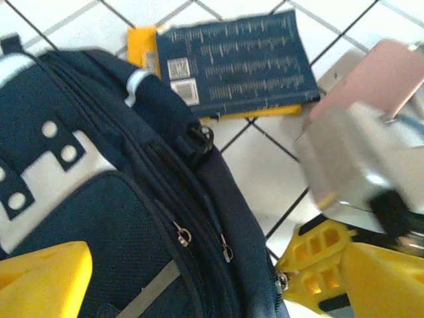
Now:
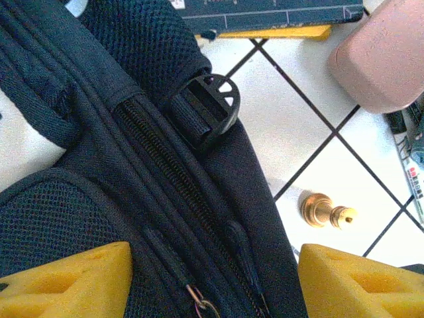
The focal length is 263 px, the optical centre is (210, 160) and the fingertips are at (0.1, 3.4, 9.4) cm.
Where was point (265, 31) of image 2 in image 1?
[253, 112]
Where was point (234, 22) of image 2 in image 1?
[231, 108]
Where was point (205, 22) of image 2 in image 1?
[212, 110]
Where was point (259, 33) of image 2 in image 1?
[249, 113]
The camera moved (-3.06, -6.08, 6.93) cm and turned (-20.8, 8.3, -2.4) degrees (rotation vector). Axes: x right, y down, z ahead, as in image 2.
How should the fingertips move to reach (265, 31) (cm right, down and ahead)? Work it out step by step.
Match in image 1: (253, 112)
Lens distortion: small
Without the rotation = (253, 112) rotated by (20.8, -8.3, 2.4) degrees = (222, 4)
Disparity in x = 222 - 265 = -43 px
Pixels from centre = 222 - 210 = 12 px
Depth = (focal length * move right - pixels from centre * move ahead) / disparity = (263 * (-3.06) - 12 * 6.93) / (-43) = (-804.78 - 83.16) / (-43) = -887.94 / (-43) = 20.6 cm
Right of the camera ≈ 4.4 cm
Down from the camera ≈ -10.3 cm
From the fingertips = (right, down, depth) - fingertips = (4.4, -10.3, 20.6) - (0.1, 3.4, 9.4) = (4.3, -13.7, 11.2) cm
Is that point where the fingertips would close? no
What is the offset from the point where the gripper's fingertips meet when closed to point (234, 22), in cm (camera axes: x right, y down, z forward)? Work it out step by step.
Match in image 1: (231, 108)
Lens distortion: small
Without the rotation = (231, 108) rotated by (20.8, -8.3, 2.4) degrees = (197, -4)
Disparity in x = 197 - 234 = -37 px
Pixels from centre = 197 - 210 = -13 px
Depth = (focal length * move right - pixels from centre * move ahead) / disparity = (263 * (-3.06) - (-13) * 6.93) / (-37) = (-804.78 - (-90.09)) / (-37) = -714.69 / (-37) = 19.3 cm
Right of the camera ≈ 1.8 cm
Down from the camera ≈ -10.3 cm
From the fingertips = (right, down, depth) - fingertips = (1.8, -10.3, 19.3) - (0.1, 3.4, 9.4) = (1.7, -13.7, 9.9) cm
Is that point where the fingertips would close? no
